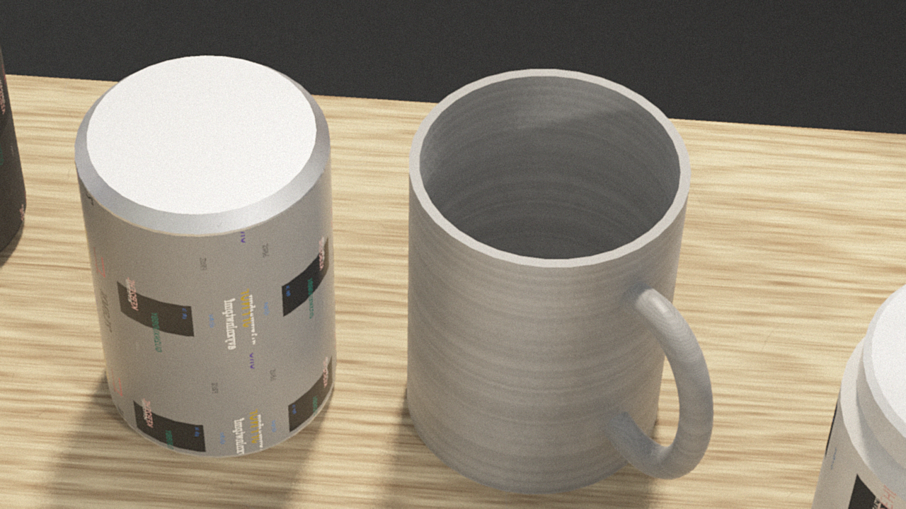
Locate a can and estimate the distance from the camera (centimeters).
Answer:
(211, 252), 60.9 centimeters

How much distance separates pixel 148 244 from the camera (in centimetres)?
60.9

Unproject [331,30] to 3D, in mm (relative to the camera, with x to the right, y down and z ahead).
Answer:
(-99, -182, 1759)

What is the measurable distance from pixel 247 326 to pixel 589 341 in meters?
0.10

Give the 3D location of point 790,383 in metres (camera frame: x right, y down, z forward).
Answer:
(0.111, 0.042, 0.708)

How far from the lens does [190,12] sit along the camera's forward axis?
1771mm

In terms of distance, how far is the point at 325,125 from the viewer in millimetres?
633

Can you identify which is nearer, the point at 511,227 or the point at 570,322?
the point at 570,322

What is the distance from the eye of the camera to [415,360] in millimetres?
668

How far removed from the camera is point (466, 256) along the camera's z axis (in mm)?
607

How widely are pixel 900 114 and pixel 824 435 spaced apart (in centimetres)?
105.3

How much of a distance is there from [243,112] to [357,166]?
0.14 meters

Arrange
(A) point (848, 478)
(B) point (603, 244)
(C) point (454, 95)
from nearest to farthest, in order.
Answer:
(A) point (848, 478)
(C) point (454, 95)
(B) point (603, 244)

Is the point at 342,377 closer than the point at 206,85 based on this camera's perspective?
No

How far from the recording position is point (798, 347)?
0.72 metres

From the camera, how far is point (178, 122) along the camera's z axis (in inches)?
24.70

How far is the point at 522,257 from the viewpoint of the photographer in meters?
0.60

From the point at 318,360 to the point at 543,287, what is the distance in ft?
0.32
